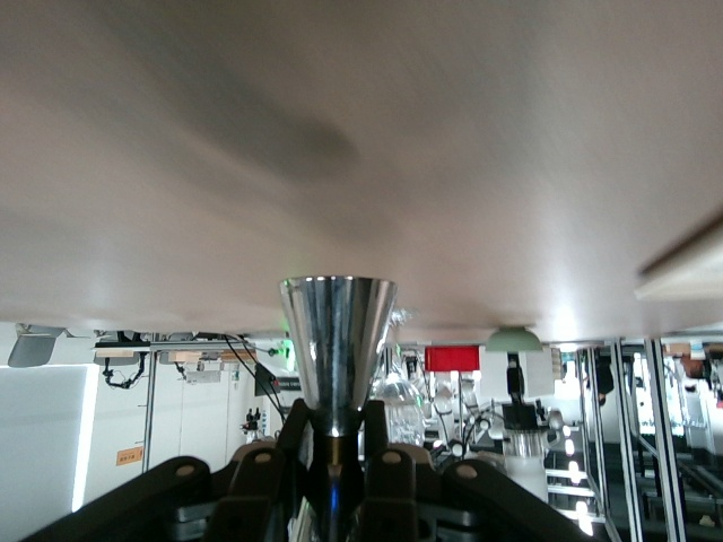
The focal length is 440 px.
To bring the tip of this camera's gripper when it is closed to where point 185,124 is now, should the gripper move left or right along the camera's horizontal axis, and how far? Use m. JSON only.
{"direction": "left", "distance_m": 0.039}

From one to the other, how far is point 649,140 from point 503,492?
10.9 cm

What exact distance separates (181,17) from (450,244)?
19.0 cm

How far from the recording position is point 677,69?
98mm

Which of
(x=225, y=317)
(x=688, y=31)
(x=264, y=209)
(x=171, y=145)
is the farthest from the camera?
(x=225, y=317)

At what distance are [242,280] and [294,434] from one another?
23.8 centimetres

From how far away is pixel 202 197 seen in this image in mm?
171

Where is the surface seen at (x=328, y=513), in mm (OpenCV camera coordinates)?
(-11, 72, 131)

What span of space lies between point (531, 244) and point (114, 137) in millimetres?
211

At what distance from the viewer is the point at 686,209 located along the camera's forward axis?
0.626 feet

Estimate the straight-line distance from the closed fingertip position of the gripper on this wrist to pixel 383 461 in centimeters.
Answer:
5.2

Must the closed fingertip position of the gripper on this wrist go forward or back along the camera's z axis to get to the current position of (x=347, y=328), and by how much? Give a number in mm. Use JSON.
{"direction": "back", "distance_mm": 34}

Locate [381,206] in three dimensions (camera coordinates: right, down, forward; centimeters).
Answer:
(0.7, -2.9, 18.4)

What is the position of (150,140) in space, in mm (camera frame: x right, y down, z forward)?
(-63, -40, 127)

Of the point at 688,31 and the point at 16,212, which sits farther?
the point at 16,212

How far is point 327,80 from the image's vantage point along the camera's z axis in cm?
10.1

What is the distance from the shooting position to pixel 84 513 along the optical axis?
0.310 feet

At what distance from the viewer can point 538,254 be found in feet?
0.90

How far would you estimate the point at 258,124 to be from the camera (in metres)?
0.12

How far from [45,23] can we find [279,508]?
4.39 inches

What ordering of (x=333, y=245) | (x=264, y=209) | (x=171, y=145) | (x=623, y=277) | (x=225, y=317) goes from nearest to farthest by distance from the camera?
1. (x=171, y=145)
2. (x=264, y=209)
3. (x=333, y=245)
4. (x=623, y=277)
5. (x=225, y=317)

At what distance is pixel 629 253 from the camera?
27.4cm

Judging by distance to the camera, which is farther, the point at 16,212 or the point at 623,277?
the point at 623,277

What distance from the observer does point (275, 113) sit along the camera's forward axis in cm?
11.4

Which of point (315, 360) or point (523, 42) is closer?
point (523, 42)

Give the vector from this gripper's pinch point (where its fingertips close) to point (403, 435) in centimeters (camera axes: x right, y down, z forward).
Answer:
(6.3, 15.4, 42.7)

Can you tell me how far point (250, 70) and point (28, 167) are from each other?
9.8cm
